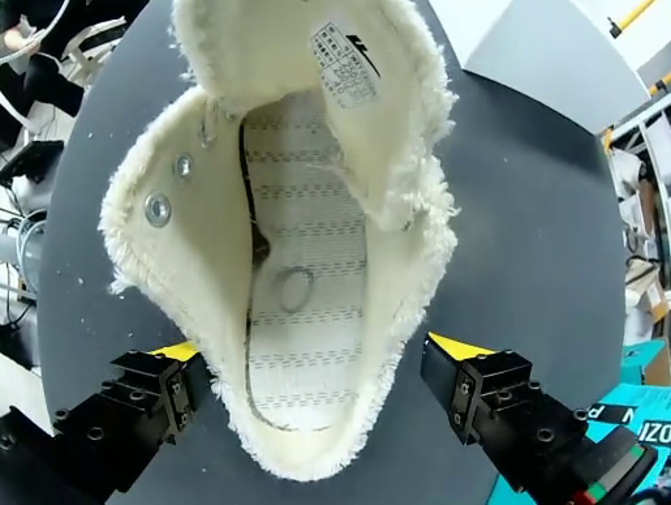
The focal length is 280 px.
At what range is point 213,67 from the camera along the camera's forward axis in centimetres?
6.1

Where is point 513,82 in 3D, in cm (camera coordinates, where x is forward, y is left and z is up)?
(21.3, -20.1, 18.4)

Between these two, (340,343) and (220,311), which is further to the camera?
(340,343)

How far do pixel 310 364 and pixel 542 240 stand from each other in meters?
0.218

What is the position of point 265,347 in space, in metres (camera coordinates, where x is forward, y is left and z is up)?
(0.140, 0.038, -0.052)

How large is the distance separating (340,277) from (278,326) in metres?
0.044

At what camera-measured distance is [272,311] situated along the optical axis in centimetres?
14.4

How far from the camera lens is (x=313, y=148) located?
171mm

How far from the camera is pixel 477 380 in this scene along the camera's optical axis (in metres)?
0.068

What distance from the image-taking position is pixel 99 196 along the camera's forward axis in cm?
14.3

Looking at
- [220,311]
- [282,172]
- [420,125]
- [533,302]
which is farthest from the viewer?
[533,302]

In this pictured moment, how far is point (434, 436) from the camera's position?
6.07 inches

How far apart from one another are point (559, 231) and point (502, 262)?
97mm

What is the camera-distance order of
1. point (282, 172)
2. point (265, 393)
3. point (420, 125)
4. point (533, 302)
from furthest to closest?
point (533, 302) → point (282, 172) → point (265, 393) → point (420, 125)

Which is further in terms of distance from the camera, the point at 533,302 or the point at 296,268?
the point at 533,302

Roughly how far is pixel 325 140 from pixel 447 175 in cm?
9.3

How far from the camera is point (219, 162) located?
0.334ft

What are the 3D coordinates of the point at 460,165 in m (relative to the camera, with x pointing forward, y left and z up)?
(0.190, -0.098, 0.067)

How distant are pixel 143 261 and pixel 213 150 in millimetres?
52

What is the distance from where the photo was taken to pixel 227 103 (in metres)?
0.084

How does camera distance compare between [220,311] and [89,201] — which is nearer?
[220,311]

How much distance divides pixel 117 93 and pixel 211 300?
0.223 m

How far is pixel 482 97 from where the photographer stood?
211mm
